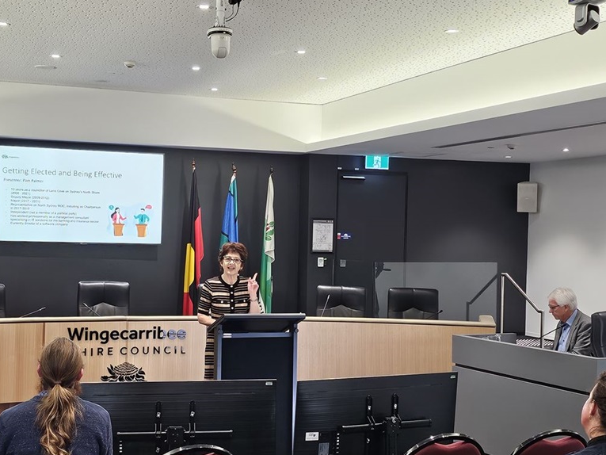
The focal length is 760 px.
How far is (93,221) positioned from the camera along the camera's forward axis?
9.25m

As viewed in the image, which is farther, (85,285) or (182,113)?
(182,113)

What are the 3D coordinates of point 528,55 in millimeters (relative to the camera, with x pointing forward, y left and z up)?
(6921, -2001, 1517)

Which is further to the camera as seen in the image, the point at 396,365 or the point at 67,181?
the point at 67,181

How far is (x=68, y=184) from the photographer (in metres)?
9.15

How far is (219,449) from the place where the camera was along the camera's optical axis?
2.89 m

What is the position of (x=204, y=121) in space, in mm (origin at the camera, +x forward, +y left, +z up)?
(9699, 1247, 1337)

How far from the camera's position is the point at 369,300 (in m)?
8.13

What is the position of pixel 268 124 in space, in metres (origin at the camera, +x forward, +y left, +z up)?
(10.02, 0.45, 1.34)

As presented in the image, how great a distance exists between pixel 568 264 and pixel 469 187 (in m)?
1.70

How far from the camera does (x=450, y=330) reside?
24.2 ft

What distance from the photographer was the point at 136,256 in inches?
376

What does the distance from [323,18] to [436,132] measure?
239 cm

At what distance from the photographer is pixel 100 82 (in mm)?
8837

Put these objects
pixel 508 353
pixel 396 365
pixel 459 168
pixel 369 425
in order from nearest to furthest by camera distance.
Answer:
pixel 369 425, pixel 508 353, pixel 396 365, pixel 459 168

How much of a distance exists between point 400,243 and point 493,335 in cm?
403

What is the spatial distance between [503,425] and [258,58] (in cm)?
408

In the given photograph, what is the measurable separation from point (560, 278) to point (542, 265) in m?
0.38

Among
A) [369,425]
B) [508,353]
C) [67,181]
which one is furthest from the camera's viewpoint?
[67,181]

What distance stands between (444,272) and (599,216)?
121 inches

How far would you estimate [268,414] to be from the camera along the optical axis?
11.8 ft

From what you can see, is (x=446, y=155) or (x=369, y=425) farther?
(x=446, y=155)

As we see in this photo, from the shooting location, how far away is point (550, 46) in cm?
667
